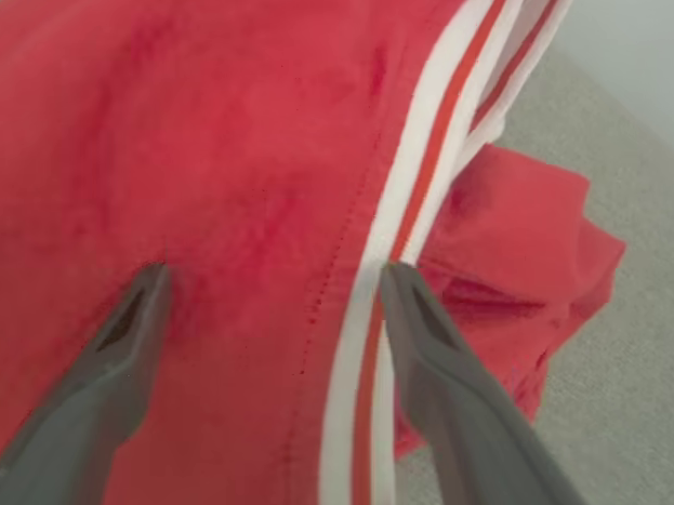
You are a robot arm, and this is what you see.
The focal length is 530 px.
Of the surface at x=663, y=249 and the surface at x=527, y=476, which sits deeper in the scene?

The surface at x=663, y=249 is more distant.

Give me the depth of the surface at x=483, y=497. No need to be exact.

It's about 67 mm away.

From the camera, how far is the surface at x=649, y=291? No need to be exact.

Somewhere near 278 mm.

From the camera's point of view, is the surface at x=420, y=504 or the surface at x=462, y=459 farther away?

The surface at x=420, y=504 is deeper.

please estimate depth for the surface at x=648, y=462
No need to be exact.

Depth: 233 mm.

